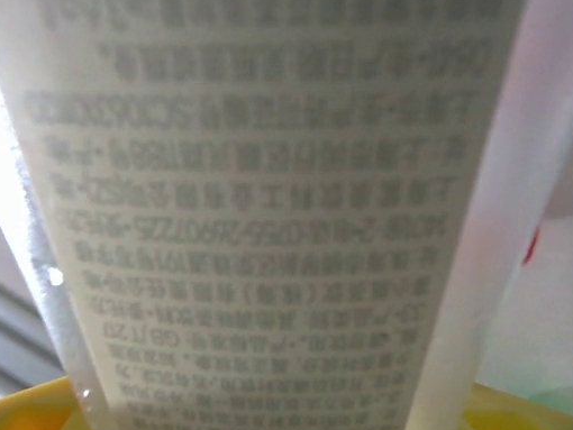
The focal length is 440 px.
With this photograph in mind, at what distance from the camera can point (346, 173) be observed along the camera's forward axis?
3.6cm

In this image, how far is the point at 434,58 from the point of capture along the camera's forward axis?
0.105ft

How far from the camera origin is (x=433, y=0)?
3.0 centimetres

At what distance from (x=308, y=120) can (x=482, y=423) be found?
0.06m

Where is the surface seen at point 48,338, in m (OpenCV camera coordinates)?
(-0.120, 0.063, 0.215)

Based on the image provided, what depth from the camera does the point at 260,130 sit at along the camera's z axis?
0.114ft

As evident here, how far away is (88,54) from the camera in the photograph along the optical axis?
33 mm

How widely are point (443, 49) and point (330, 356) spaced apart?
0.105 feet

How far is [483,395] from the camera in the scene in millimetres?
76

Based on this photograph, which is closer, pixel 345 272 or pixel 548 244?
pixel 345 272

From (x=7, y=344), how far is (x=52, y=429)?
0.19 metres

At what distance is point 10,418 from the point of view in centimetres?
6.6

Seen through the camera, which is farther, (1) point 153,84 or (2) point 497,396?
(2) point 497,396

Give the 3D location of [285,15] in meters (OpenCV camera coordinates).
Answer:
(0.000, -0.014, 0.031)

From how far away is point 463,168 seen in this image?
0.119 ft

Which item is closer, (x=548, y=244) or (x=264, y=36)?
(x=264, y=36)
